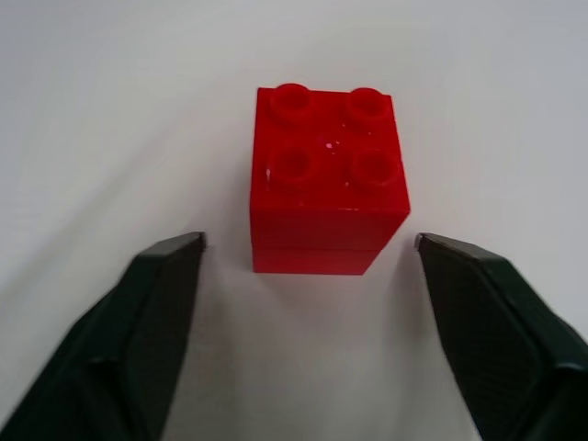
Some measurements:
Wider than 6 centimetres? I mean the red cube at <329, 192>.
A. No
B. Yes
=> A
What would the red cube at <329, 192> measure tip to tip?
A. 3 centimetres
B. 5 centimetres
C. 2 centimetres
D. 8 centimetres
=> B
Give me the range from the camera to the red cube at <329, 192>.
A. 3 centimetres
B. 7 centimetres
C. 16 centimetres
D. 2 centimetres
=> B
